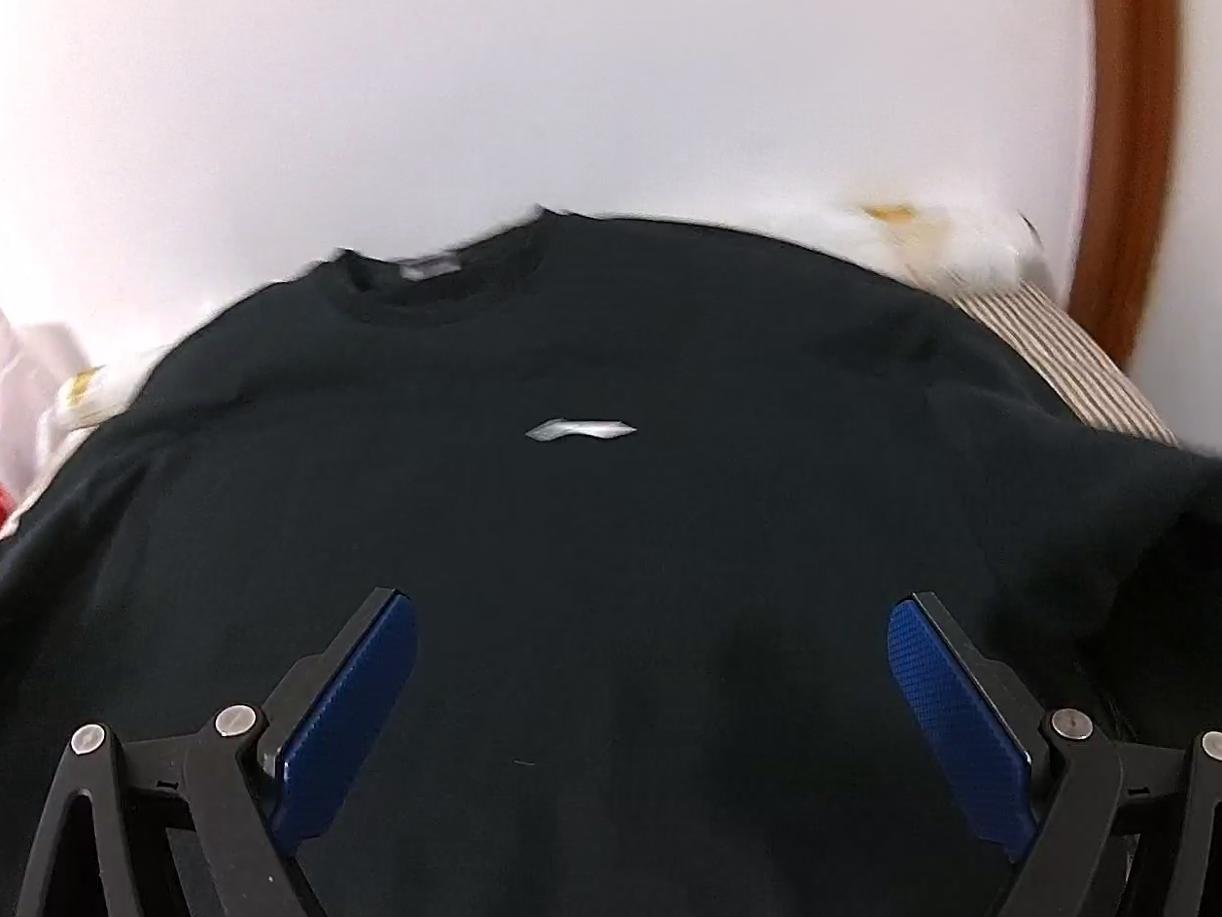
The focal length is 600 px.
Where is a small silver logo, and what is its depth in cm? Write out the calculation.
Pixel: (582, 428)
Edge pixels: (529, 430), (635, 430)
Size in pixels = 635 - 529 = 106 px
Physical size ≈ 5.1 cm
Depth = focal length × physical size / size in pixels = 600 × 5.1 / 106 = 28.9 cm
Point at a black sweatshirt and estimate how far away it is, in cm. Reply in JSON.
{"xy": [603, 545], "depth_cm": 22.4}
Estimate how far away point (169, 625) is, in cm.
20.5
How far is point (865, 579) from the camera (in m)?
0.195
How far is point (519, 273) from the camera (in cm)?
33.6
